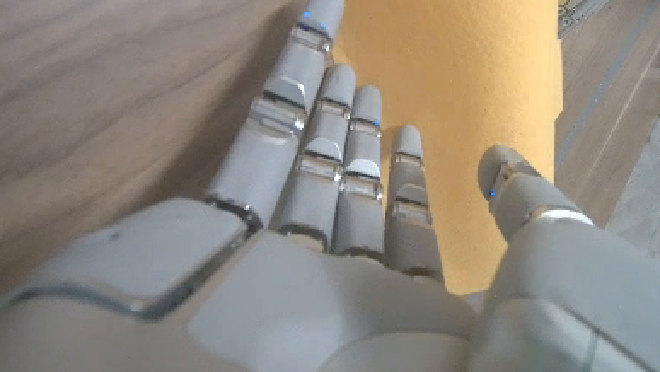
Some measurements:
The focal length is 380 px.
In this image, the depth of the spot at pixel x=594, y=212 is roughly 49.0 cm.
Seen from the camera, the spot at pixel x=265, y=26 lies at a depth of 15.3 cm.
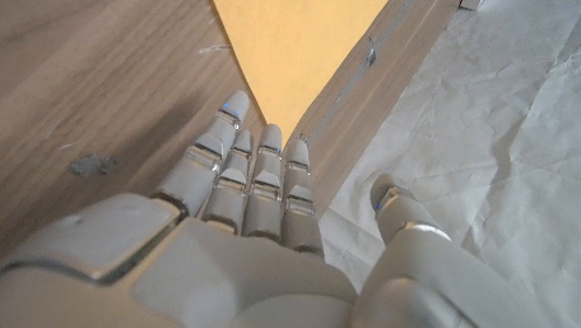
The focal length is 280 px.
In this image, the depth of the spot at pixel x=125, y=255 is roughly 6.0 cm.
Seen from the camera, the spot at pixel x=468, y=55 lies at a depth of 65.2 cm.
